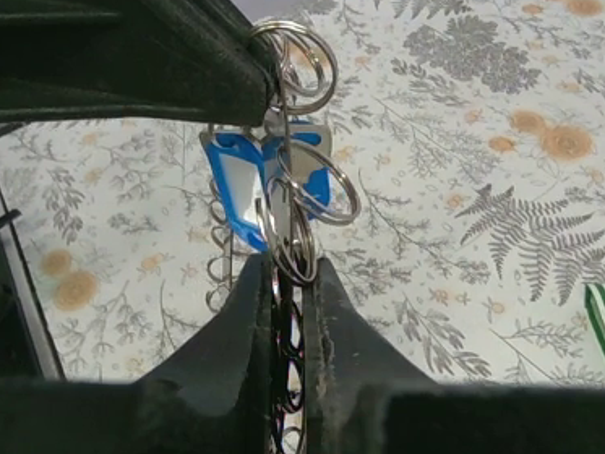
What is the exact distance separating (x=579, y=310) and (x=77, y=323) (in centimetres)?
39.0

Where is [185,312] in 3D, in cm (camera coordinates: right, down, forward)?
(-9.4, 6.8, 51.3)

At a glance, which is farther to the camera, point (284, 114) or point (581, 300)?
point (581, 300)

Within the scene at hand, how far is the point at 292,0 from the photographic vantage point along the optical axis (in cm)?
84.7

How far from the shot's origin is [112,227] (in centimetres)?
58.0

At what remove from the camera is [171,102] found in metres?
0.14

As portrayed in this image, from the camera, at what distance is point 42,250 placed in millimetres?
575

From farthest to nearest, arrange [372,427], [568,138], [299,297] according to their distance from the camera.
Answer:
[568,138], [299,297], [372,427]

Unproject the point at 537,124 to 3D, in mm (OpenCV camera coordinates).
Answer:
(219, -96, 588)

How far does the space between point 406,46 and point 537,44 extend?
13.7 centimetres

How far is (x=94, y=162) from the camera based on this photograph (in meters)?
0.64

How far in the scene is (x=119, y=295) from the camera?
20.95 inches

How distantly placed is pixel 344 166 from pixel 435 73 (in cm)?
15.6

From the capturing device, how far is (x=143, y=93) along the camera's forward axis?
13.8cm

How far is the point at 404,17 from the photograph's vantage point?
28.37 inches

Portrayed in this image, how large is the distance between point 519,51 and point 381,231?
27.4 cm

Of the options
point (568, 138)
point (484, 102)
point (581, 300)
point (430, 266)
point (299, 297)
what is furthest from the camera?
point (484, 102)

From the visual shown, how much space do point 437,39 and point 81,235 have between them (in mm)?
423

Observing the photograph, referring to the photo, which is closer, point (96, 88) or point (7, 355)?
point (96, 88)

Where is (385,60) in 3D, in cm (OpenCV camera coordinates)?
(8.9, -17.9, 67.6)

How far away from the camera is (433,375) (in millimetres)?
452

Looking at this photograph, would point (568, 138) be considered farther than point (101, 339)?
Yes

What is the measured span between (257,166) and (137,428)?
0.12m
